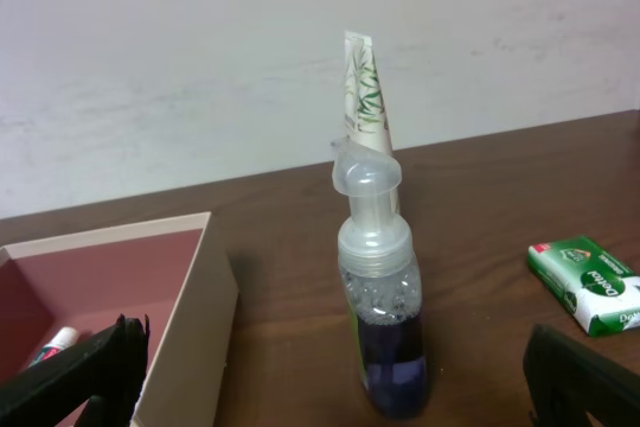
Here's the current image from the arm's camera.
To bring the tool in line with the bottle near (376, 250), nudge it right.
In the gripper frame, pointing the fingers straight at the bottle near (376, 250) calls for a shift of 2.0 centimetres to the right and 2.7 centimetres down.
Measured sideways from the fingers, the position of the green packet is 19.8 centimetres to the right.
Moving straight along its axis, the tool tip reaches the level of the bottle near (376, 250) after 9.5 centimetres.
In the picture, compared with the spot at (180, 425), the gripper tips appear higher.
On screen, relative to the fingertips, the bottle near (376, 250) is higher.
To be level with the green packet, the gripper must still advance 15.1 centimetres.
